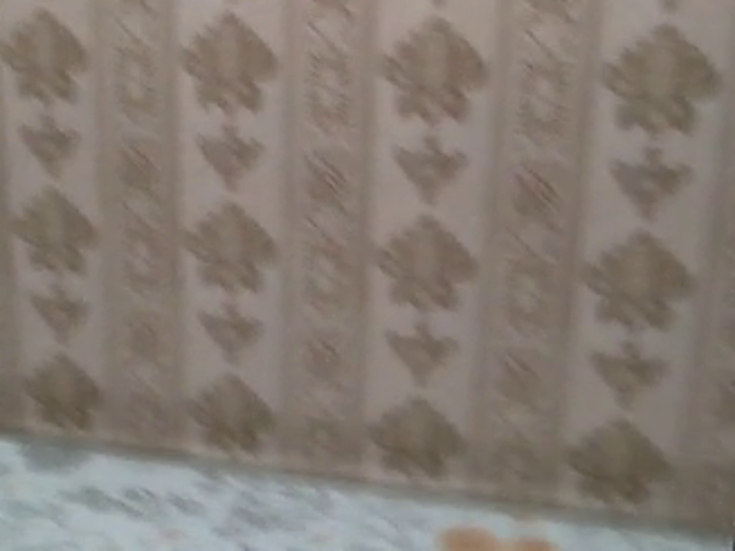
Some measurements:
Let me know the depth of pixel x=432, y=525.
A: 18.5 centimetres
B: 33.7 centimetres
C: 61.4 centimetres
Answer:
C
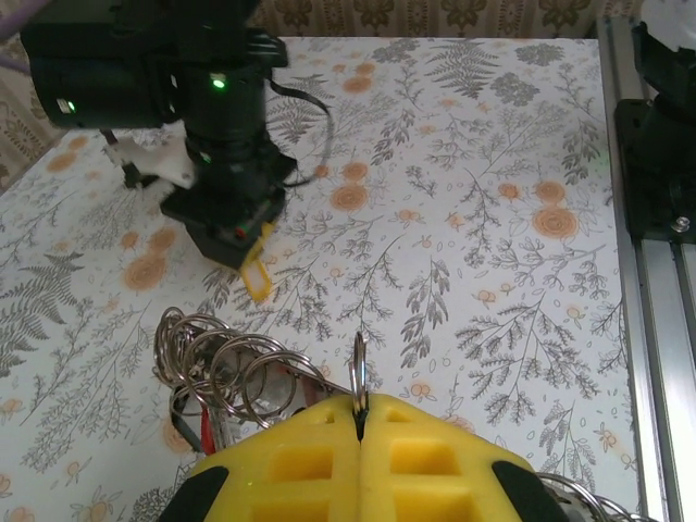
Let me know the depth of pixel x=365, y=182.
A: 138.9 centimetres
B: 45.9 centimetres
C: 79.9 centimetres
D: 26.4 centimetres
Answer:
B
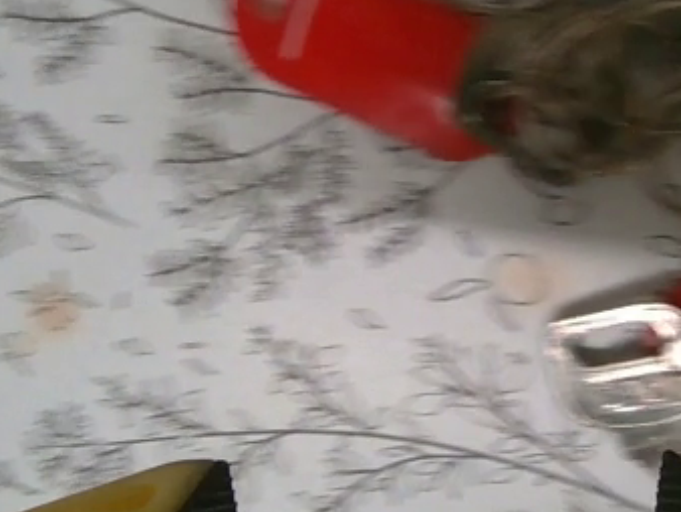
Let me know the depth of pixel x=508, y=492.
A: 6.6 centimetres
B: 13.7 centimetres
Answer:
B
